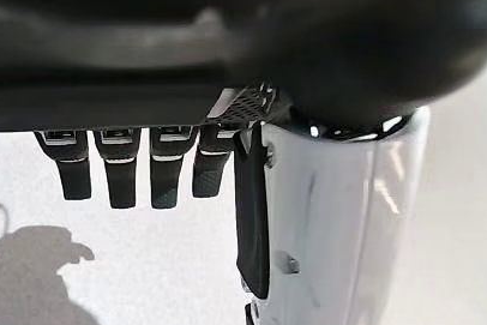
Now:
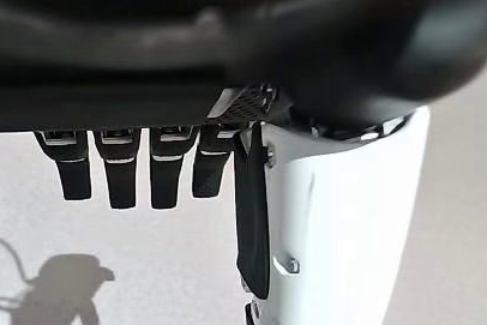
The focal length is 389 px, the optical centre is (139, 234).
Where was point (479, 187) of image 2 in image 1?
[460, 237]
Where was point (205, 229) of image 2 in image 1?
[191, 222]
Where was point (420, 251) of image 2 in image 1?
[395, 287]
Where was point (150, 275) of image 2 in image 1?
[125, 258]
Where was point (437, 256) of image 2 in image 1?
[409, 295]
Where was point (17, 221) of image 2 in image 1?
out of view
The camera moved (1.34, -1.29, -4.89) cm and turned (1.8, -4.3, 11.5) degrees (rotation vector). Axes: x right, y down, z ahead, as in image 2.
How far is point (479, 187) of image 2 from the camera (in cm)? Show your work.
Same point in image 1: (460, 237)
Lens distortion: small
Without the rotation = (460, 237) rotated by (-1.8, 4.3, -11.5) degrees = (506, 178)
Shift in x = 506 - 479 = 27 px
Pixels from centre = 506 - 139 = 367 px
Depth = (focal length * move right - pixels from centre * move ahead) / shift = (389 * 1.34 - 367 * (-4.89)) / 27 = (521.26 - (-1794.63)) / 27 = 2315.89 / 27 = 85.8 cm
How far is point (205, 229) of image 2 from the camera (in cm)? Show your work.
Same point in image 1: (191, 222)
Lens distortion: small
Without the rotation = (191, 222) rotated by (-1.8, 4.3, -11.5) degrees = (219, 221)
Shift in x = 219 - 205 = 14 px
Pixels from centre = 219 - 139 = 80 px
Depth = (focal length * move right - pixels from centre * move ahead) / shift = (389 * 1.34 - 80 * (-4.89)) / 14 = (521.26 - (-391.2)) / 14 = 912.46 / 14 = 65.2 cm
